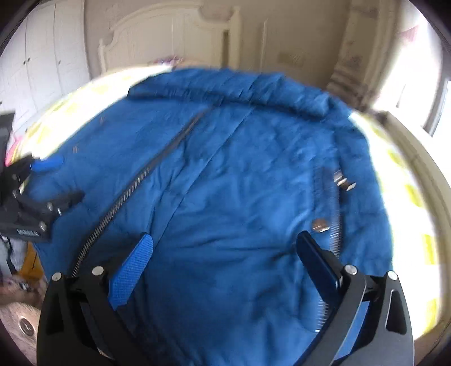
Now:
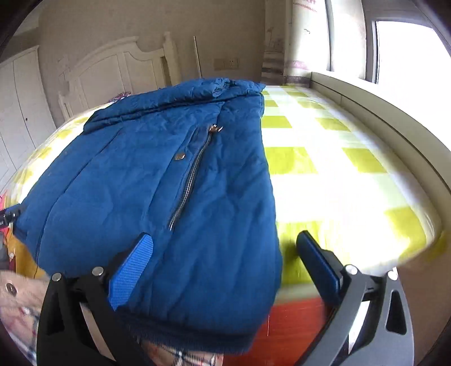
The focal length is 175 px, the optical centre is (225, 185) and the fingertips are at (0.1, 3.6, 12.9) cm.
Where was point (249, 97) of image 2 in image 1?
[360, 139]
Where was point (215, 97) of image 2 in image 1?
[322, 118]
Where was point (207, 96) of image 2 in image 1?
[316, 116]
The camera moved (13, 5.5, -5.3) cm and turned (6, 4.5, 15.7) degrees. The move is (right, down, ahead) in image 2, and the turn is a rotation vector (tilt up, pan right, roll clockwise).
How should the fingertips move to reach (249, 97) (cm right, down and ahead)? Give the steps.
In image 1: (360, 139)
Lens distortion: too large to triangulate
Depth ≈ 29.6 cm
Right of the camera ≈ 4.5 cm
Down from the camera ≈ -16.5 cm
Offset = (right, down, depth) - fingertips = (4.5, -16.5, 29.6) - (0.1, 3.6, 12.9) = (4.4, -20.1, 16.7) cm
Is that point where the fingertips would close? no
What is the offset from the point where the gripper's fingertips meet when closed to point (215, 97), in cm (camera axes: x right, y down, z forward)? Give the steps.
In image 1: (322, 118)
Lens distortion: too large to triangulate
Depth ≈ 30.2 cm
Right of the camera ≈ -1.9 cm
Down from the camera ≈ -16.8 cm
Offset = (right, down, depth) - fingertips = (-1.9, -16.8, 30.2) - (0.1, 3.6, 12.9) = (-2.0, -20.4, 17.3) cm
Is that point where the fingertips would close? no
